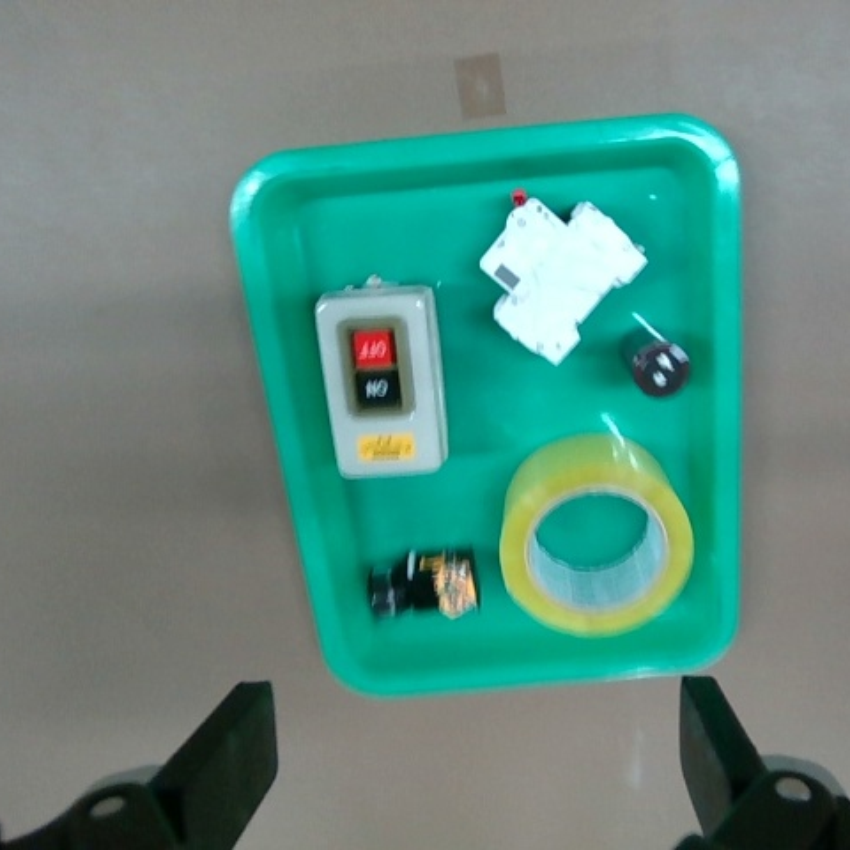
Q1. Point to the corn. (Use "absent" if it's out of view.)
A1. absent

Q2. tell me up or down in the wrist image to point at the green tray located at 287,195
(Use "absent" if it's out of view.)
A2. up

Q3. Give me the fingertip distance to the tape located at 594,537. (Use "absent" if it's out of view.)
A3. around 286 mm

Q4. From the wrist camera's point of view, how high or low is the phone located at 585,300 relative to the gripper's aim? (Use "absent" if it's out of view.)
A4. absent

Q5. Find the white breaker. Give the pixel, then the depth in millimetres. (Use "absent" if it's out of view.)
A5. 560,278, 357 mm

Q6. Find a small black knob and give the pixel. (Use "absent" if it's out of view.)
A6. 659,365

